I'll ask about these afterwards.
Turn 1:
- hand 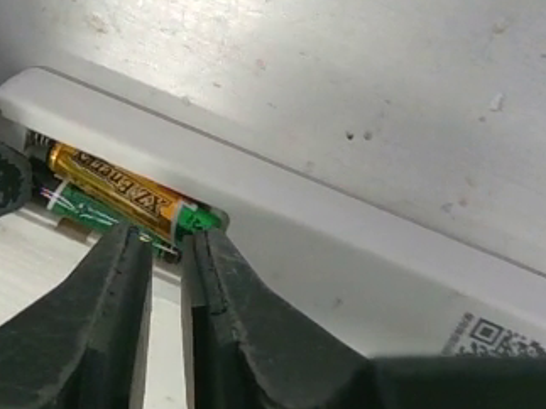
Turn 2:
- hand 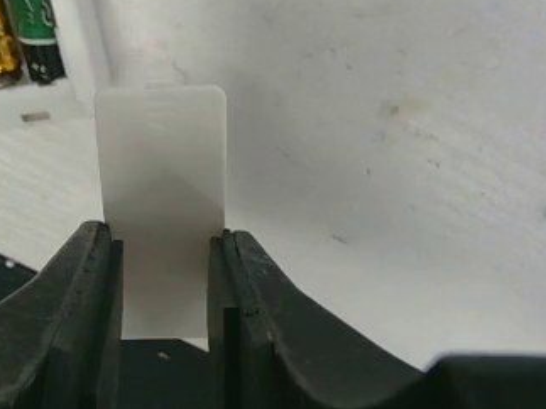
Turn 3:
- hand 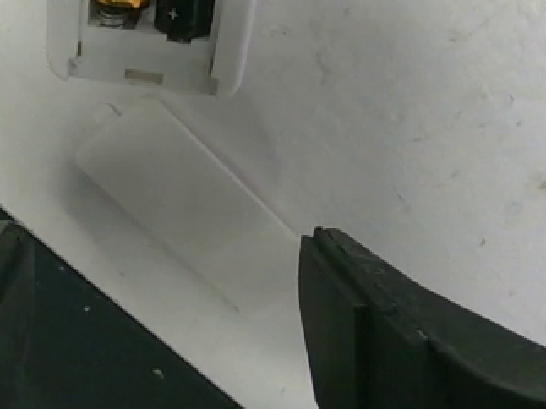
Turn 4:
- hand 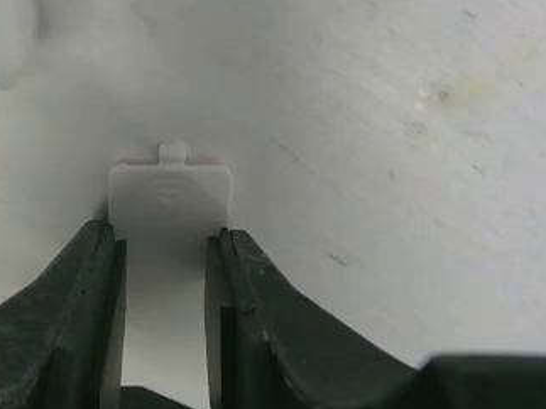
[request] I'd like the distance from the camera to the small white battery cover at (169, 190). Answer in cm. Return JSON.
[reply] {"value_cm": 14.2}
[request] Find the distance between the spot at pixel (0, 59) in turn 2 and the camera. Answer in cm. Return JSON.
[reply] {"value_cm": 16.5}
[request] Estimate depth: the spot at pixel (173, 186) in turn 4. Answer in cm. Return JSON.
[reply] {"value_cm": 14.2}
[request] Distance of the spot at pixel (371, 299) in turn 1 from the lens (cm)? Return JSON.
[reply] {"value_cm": 16.4}
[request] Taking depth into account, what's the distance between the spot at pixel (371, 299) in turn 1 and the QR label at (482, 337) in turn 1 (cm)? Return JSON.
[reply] {"value_cm": 2.4}
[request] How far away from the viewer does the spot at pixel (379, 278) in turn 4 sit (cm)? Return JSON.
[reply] {"value_cm": 16.8}
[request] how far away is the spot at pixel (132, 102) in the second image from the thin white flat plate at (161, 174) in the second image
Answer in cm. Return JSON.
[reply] {"value_cm": 1.7}
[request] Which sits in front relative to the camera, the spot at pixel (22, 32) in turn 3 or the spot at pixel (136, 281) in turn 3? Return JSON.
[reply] {"value": "spot at pixel (22, 32) in turn 3"}
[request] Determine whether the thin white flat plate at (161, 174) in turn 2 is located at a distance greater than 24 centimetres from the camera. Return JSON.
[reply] {"value": false}
